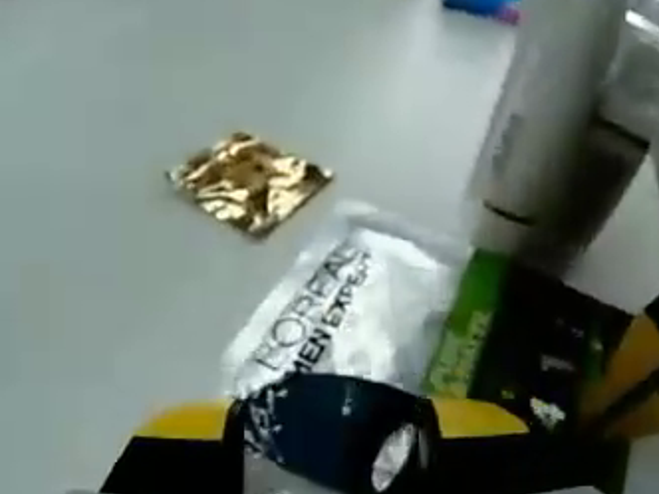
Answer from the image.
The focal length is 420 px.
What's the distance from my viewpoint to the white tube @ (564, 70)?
11.3 cm
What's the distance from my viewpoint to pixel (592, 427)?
12.2 cm
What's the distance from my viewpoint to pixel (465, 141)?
25.8 cm
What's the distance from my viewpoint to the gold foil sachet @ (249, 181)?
20.5 cm
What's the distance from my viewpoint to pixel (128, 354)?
13.3 cm
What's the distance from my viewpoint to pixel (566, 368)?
14.4 cm
